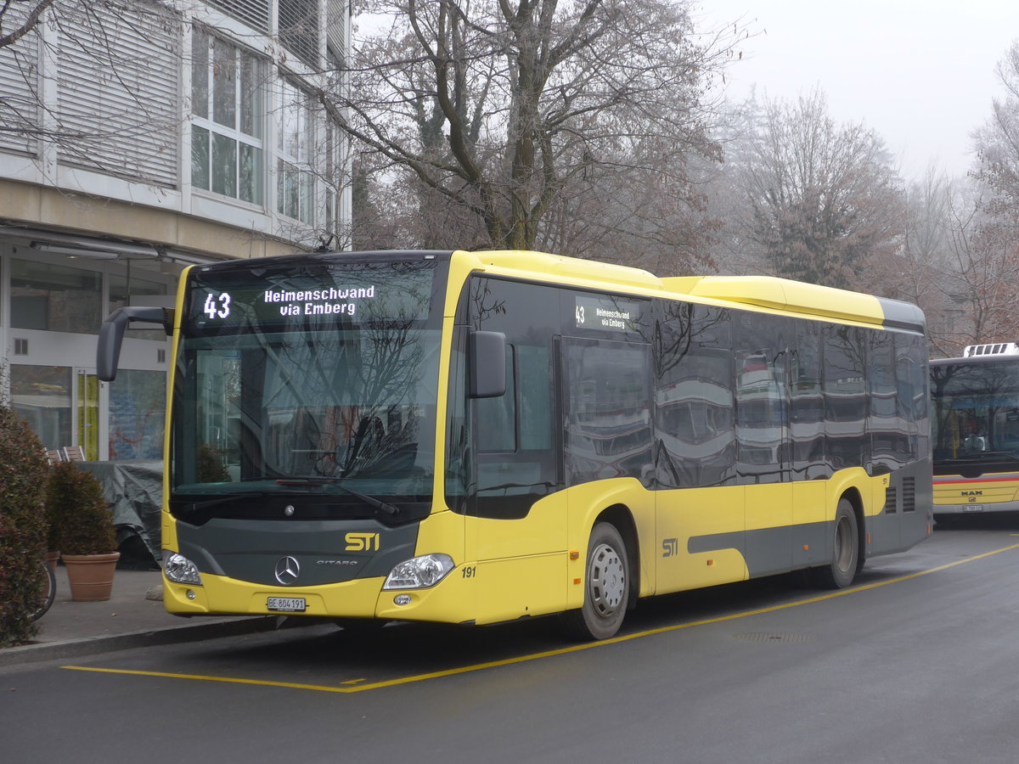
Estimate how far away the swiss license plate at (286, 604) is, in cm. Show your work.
Edge pixels: (266, 604), (306, 605)
Physical span ≈ 27.5 cm
Span in pixels = √((306 − 266)² + (605 − 604)²) = 40 px
Focal length ≈ 2180 px
Depth = focal length × physical span ÷ span in pixels = 2180 × 27.5 ÷ 40 = 1498.8 cm
